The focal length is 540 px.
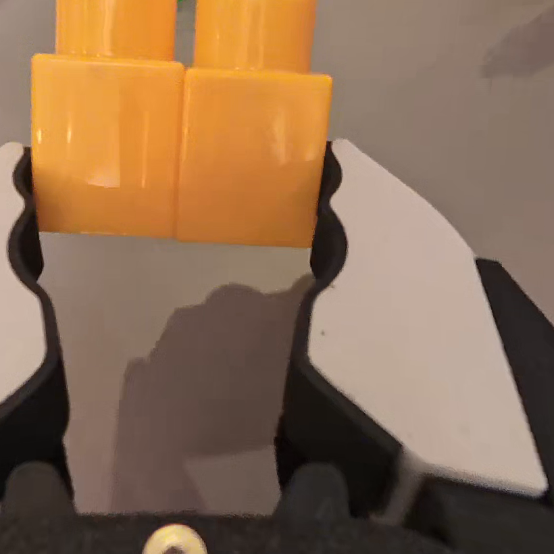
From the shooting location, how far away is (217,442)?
0.18 m

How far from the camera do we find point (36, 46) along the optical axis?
0.817ft

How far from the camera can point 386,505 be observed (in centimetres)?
7.5

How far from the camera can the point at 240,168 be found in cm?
11.5

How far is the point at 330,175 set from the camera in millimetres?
120

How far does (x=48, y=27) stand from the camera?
0.828 feet

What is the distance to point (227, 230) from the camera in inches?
4.73

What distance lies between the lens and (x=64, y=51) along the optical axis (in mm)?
104
